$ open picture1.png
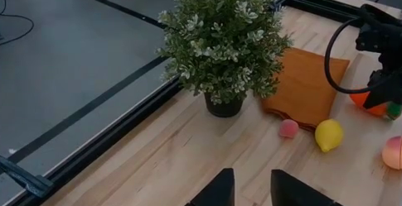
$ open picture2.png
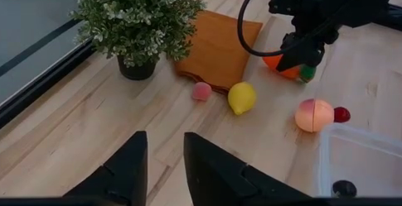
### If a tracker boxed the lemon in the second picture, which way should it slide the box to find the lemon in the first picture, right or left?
right

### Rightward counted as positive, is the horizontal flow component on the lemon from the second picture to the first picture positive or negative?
positive

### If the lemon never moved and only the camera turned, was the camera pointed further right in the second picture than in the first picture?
yes

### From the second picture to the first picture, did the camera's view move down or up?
up

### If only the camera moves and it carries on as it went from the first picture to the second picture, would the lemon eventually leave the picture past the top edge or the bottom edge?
the top edge

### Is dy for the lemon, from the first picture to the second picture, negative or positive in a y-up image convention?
positive

